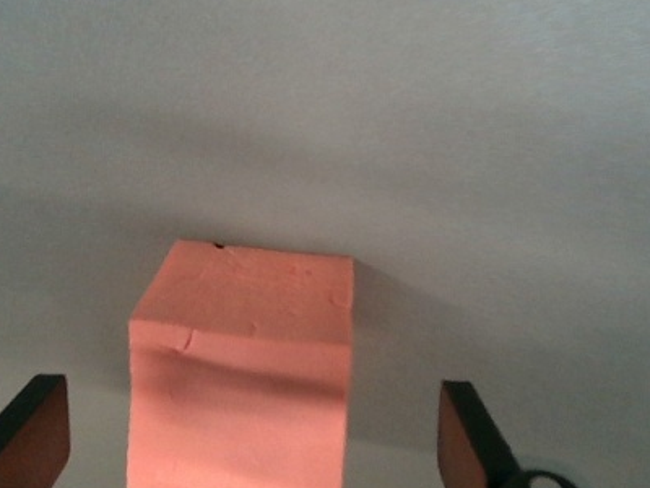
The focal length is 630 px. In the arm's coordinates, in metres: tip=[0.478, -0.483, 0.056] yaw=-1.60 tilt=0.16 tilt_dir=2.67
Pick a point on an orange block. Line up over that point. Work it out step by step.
Orange block: pixel (242, 381)
Spot straight below the gripper: (257, 405)
Error right in the picture ≈ -0.004 m
Error up in the picture ≈ 0.008 m
Picture right, in the arm's axes = (cos(yaw), sin(yaw)) = (cos(-1.60), sin(-1.60)) = (-0.029, -1.000)
Picture up, in the arm's axes = (-sin(yaw), cos(yaw)) = (1.000, -0.029)
Move = error right × picture right + error up × picture up = -0.004 × (-0.029, -1.000) + 0.008 × (1.000, -0.029) = (0.008, 0.004) m
New position = tip + move = (0.478, -0.483) + (0.008, 0.004) = (0.486, -0.479) m
Length of the move = √(0.008² + 0.004²) = 0.009 m
Lined up already (within 0.02 m)? 0.009 < 0.02, so yes
